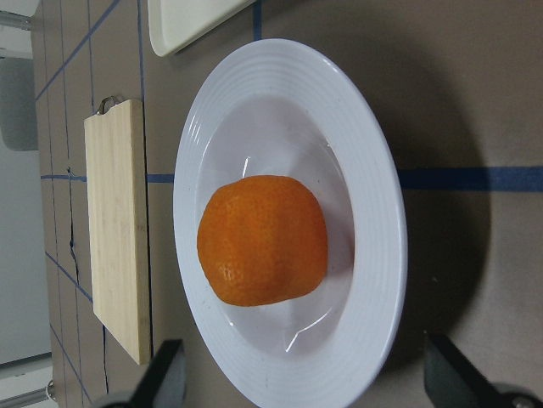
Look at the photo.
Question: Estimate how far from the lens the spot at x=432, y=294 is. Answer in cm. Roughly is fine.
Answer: The distance from the camera to the spot at x=432, y=294 is 18 cm.

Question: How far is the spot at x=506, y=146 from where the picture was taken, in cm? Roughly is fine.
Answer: The spot at x=506, y=146 lies at roughly 16 cm from the camera.

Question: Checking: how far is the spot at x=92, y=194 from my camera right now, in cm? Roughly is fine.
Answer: Measured from the camera, the spot at x=92, y=194 is 64 cm away.

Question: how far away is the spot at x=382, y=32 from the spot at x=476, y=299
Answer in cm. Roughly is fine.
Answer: Measured point to point, the spot at x=476, y=299 and the spot at x=382, y=32 are 13 cm apart.

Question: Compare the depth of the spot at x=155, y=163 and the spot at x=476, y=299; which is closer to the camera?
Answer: Comparing how far the spot at x=155, y=163 and the spot at x=476, y=299 are from the camera, the nearer is the spot at x=476, y=299.

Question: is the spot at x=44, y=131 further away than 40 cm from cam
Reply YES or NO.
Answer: YES

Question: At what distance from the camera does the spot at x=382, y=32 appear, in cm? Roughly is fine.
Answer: In this image, the depth of the spot at x=382, y=32 is roughly 20 cm.

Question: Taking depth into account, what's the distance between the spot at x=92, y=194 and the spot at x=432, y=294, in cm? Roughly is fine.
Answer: The spot at x=92, y=194 and the spot at x=432, y=294 sit about 59 cm from each other.

